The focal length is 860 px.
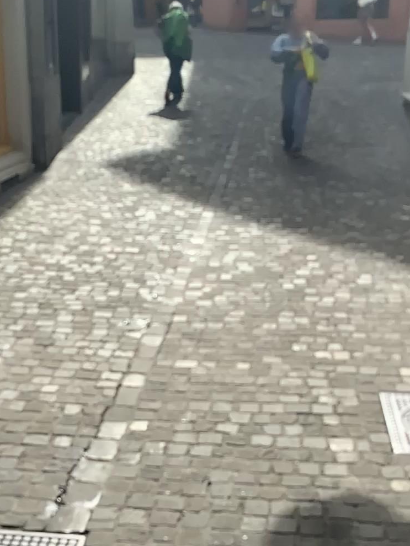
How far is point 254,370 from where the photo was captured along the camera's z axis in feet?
13.9

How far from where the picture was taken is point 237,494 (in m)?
3.09

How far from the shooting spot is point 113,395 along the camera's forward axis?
3947 millimetres

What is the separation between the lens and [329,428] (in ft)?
11.9

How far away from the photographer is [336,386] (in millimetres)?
4034

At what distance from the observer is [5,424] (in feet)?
11.9

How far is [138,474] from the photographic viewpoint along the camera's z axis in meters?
3.24

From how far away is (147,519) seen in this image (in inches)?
115
